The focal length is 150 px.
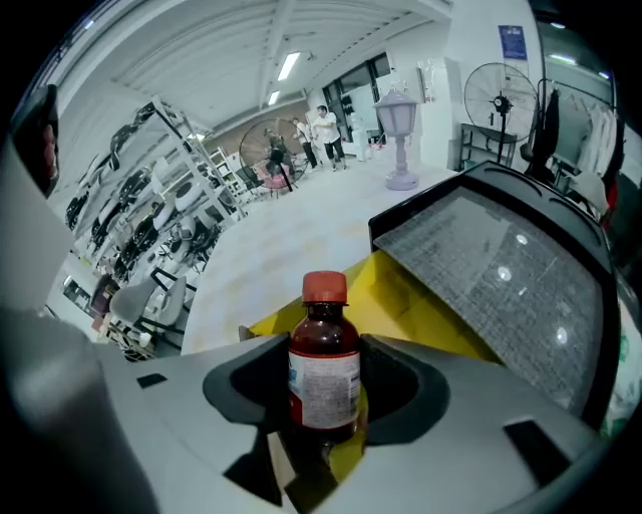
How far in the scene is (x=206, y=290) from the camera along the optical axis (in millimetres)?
244

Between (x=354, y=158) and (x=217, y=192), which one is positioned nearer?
(x=217, y=192)

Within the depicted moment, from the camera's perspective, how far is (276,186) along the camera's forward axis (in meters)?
3.50

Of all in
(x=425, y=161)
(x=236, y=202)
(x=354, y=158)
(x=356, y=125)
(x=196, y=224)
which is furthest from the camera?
(x=354, y=158)

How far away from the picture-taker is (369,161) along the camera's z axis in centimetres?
368.4

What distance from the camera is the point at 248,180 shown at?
355.9 cm

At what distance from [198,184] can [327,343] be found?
1.56 m

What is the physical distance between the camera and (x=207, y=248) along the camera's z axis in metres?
1.23

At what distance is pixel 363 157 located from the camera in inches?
150.38

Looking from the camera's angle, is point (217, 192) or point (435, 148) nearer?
point (217, 192)

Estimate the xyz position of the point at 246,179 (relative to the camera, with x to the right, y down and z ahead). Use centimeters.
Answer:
(-210.3, -222.7, 354.5)

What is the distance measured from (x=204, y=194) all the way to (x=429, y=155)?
119.30 inches

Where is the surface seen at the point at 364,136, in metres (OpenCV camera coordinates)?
(1.128, -3.524, 3.477)

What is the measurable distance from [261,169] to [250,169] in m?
0.56

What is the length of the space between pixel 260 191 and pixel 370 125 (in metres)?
3.83

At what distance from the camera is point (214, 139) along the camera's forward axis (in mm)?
3869

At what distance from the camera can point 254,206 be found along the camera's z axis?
3836mm
